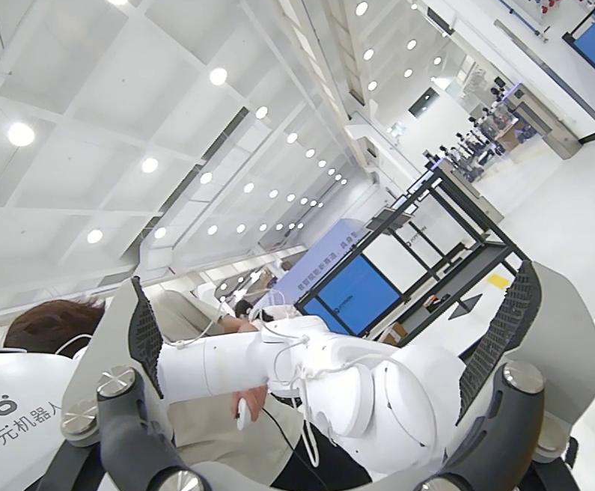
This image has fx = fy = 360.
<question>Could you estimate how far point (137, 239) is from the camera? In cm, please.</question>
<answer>531.9</answer>
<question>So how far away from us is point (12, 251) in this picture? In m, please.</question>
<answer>3.923</answer>
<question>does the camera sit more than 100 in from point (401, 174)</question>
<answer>Yes</answer>
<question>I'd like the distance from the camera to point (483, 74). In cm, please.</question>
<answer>484.7</answer>
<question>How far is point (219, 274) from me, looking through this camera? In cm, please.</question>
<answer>590.6</answer>
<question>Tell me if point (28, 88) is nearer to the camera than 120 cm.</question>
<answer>No</answer>
